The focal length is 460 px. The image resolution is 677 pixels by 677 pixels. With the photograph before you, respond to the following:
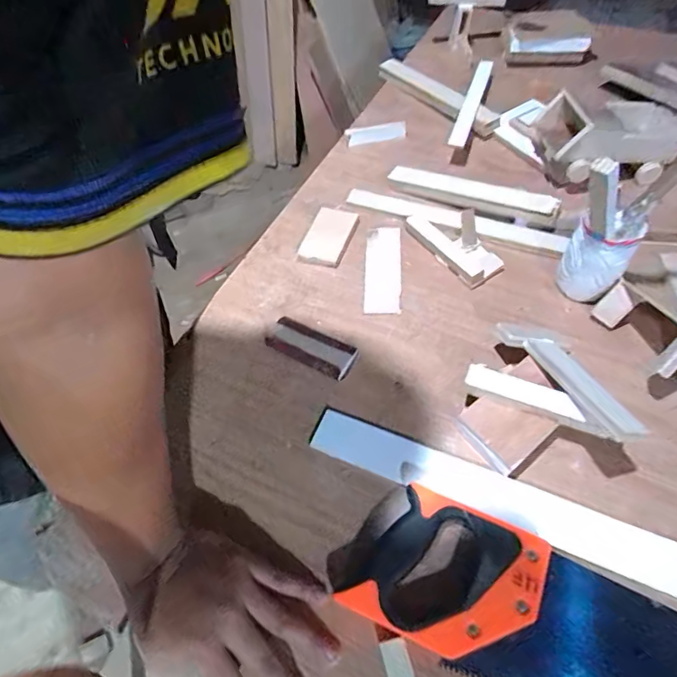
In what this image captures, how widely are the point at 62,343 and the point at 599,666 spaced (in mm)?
415

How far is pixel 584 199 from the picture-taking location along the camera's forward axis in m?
0.59

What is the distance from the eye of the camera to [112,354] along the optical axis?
223 mm

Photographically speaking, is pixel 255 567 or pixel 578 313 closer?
pixel 255 567

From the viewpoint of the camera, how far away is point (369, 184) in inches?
24.83

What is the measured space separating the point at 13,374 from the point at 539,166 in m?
0.65

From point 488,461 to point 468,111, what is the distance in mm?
508

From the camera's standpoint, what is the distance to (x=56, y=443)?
9.55 inches

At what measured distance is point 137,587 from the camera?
1.092ft

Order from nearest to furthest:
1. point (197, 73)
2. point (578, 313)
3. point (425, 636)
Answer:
point (197, 73) → point (425, 636) → point (578, 313)

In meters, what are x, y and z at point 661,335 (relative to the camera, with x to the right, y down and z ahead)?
(0.335, -0.003, 0.471)

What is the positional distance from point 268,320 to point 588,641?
1.344ft

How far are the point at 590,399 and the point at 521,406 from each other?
0.06 metres

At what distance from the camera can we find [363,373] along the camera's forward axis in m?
0.49

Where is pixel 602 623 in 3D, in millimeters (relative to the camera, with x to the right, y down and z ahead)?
(202, 218, 347)

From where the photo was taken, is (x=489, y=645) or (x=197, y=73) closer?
(x=197, y=73)

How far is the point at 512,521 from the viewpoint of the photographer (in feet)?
1.26

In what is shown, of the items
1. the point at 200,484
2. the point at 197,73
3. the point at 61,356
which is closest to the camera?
the point at 197,73

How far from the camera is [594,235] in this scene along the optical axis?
447 millimetres

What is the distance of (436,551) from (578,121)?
51.3cm

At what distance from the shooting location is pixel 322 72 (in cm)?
151.0

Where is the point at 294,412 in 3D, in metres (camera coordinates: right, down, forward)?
(-0.045, 0.077, 0.470)
